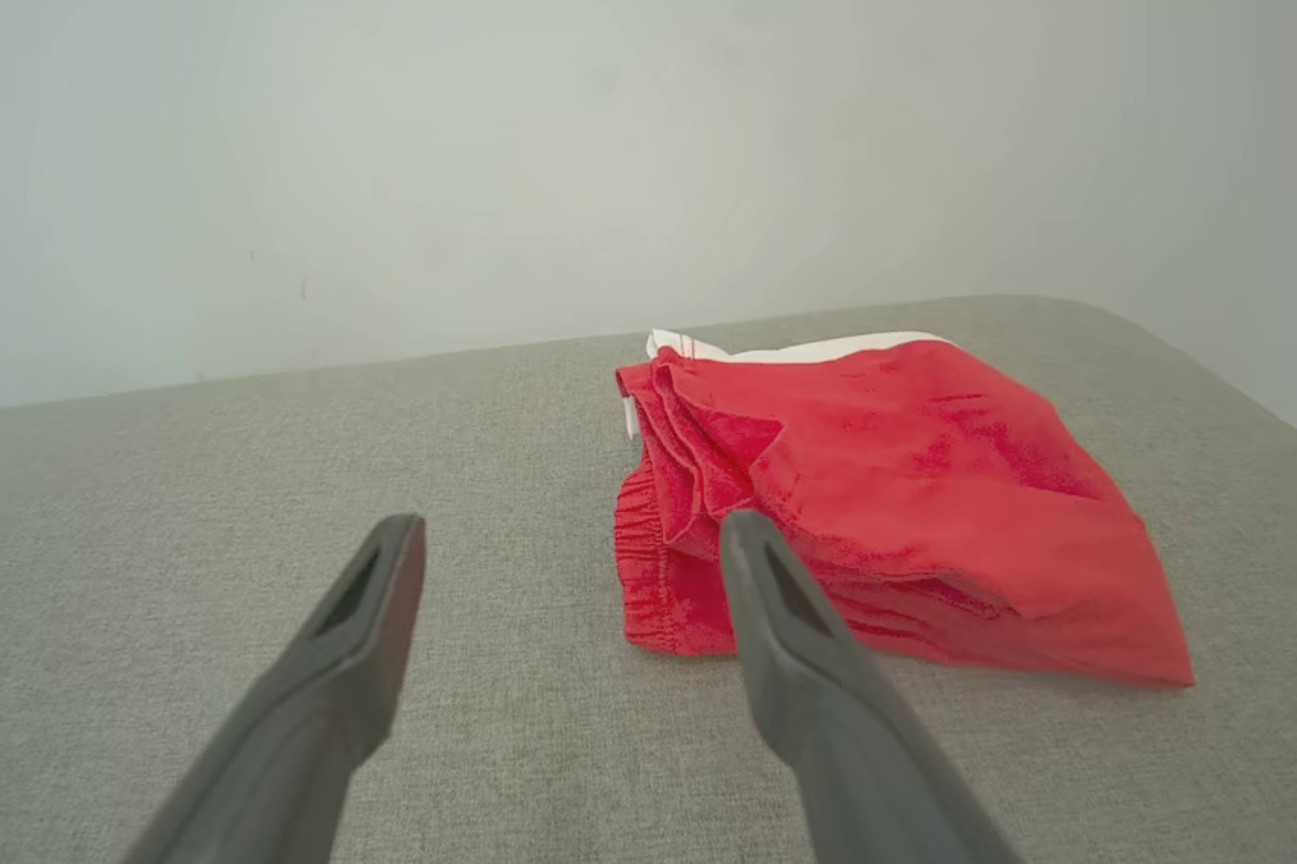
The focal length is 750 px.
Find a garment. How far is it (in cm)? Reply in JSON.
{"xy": [953, 515], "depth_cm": 21.4}
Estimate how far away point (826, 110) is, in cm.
54.2
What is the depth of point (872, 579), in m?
0.197
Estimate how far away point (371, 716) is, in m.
0.083
